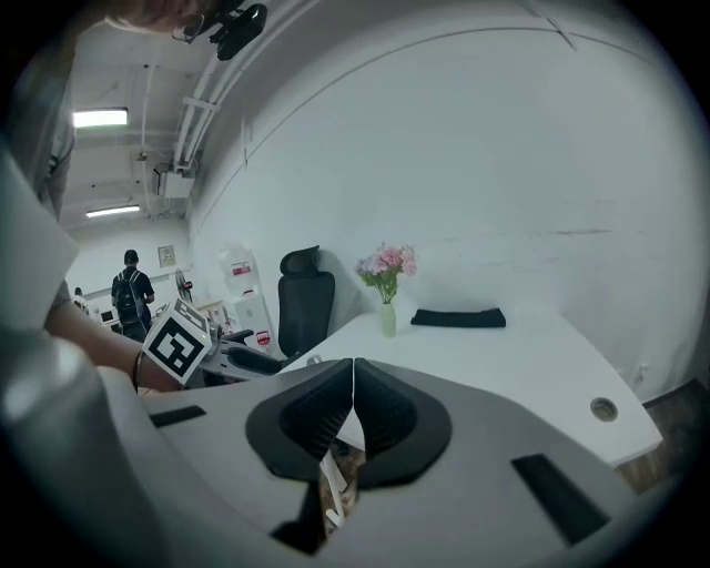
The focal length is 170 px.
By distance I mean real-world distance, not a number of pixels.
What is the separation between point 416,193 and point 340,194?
39.0 centimetres

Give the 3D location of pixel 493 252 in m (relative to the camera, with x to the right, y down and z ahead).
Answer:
(0.514, -0.104, 0.526)

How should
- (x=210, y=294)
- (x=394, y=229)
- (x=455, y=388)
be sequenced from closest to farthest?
(x=455, y=388)
(x=394, y=229)
(x=210, y=294)

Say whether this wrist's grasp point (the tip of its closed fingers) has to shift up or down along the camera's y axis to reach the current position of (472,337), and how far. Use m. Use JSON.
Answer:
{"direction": "down", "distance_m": 0.139}

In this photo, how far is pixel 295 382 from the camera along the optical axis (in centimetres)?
7.6

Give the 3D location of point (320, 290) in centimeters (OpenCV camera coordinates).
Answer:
(-18.8, 5.3, 85.6)

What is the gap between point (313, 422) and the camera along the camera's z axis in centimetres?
6.8

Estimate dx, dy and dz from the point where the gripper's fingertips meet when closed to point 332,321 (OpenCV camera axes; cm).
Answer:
(-14.4, 20.5, 91.9)

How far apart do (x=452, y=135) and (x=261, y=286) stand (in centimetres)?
169.7

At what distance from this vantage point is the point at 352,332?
2.197 feet

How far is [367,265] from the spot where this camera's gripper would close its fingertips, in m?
0.47

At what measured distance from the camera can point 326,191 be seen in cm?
84.8

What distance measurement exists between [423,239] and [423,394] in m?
0.68

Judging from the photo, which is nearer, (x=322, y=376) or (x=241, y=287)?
(x=322, y=376)

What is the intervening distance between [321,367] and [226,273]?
5.313ft

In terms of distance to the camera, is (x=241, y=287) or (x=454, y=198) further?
(x=241, y=287)

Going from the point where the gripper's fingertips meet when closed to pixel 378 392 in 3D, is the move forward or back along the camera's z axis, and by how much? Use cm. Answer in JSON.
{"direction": "back", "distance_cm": 2.9}

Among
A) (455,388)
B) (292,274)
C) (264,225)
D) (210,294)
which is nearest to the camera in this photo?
(455,388)

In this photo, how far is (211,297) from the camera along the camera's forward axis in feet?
8.89

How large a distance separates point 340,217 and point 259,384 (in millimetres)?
859

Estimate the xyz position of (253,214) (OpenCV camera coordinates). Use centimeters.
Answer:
(-90.0, -57.1, 128.2)

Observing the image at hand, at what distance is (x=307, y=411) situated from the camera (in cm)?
6.6

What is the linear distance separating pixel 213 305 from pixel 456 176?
9.108ft

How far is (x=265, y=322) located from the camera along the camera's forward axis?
4.779 feet

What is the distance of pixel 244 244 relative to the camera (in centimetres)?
147.0

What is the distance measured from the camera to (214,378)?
0.528 feet
